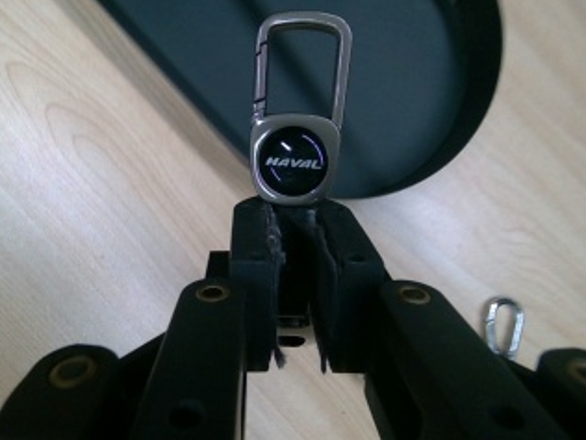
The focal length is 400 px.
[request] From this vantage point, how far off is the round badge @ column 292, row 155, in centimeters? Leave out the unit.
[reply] 9
